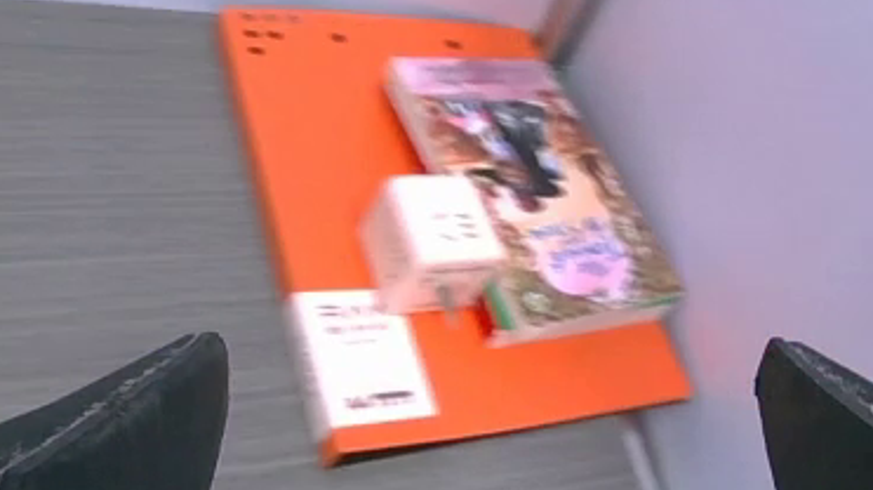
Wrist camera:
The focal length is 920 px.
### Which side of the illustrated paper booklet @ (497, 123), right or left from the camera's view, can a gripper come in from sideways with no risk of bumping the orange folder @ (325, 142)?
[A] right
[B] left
A

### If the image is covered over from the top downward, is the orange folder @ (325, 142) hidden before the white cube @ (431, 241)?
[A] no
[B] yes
B

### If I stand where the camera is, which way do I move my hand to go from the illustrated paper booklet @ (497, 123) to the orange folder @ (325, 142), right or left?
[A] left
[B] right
A

